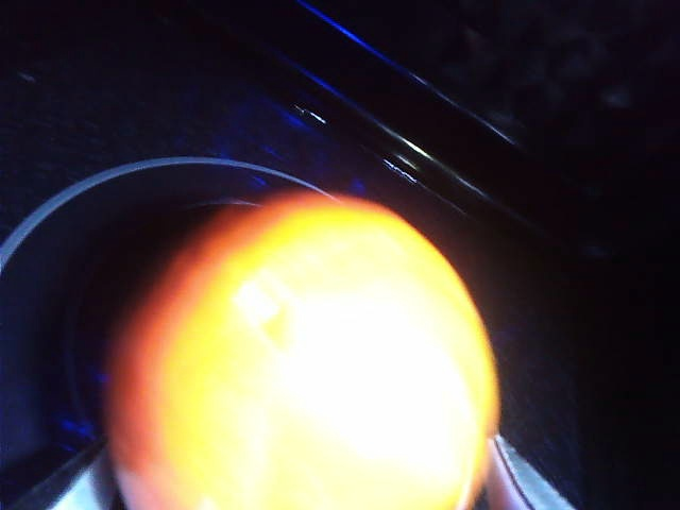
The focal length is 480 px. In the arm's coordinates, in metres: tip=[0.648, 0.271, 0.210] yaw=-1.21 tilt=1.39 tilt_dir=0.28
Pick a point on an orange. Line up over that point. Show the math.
Orange: at (303, 366)
Where the gripper would land: (300, 441)
Offset right in the image ≈ -0.007 m
Offset up in the image ≈ 0.003 m
Image right, in the arm's axes = (cos(yaw), sin(yaw)) = (cos(-1.21), sin(-1.21)) = (0.353, -0.936)
Image up, in the arm's axes = (-sin(yaw), cos(yaw)) = (0.936, 0.353)
Move = offset right × image right + offset up × image up = -0.007 × (0.353, -0.936) + 0.003 × (0.936, 0.353) = (0.000, 0.008) m
Target = tip + move = (0.648, 0.271) + (0.000, 0.008) = (0.648, 0.279) m
Length of the move = √(0.000² + 0.008²) = 0.008 m
Already lined up (within 0.02 m)? 0.008 < 0.02, so yes
